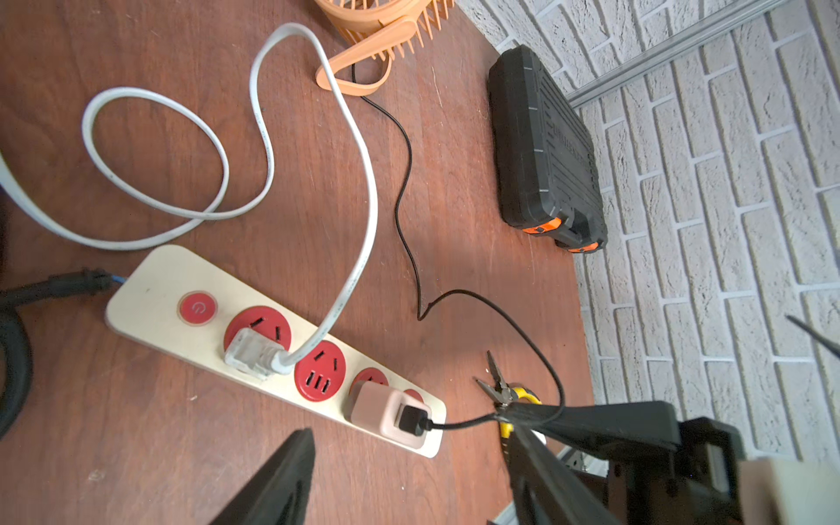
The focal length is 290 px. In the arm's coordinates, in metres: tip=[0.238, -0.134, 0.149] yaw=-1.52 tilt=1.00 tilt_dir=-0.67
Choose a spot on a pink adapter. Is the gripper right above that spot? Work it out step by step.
Pink adapter: pixel (379, 411)
Going straight down, the gripper lands at: (274, 392)
Error right in the image ≈ 0.048 m
Error up in the image ≈ -0.012 m
Image right, in the arm's axes = (cos(yaw), sin(yaw)) = (cos(-1.52), sin(-1.52)) = (0.051, -0.999)
Image up, in the arm's axes = (-sin(yaw), cos(yaw)) = (0.999, 0.051)
Move = error right × image right + error up × image up = 0.048 × (0.051, -0.999) + (-0.012) × (0.999, 0.051) = (-0.010, -0.049) m
New position = tip + move = (0.238, -0.134) + (-0.010, -0.049) = (0.228, -0.183) m
Distance to move = √((-0.010)² + (-0.049)²) = 0.050 m
Lined up (within 0.02 m)? 0.050 ≥ 0.02, so no
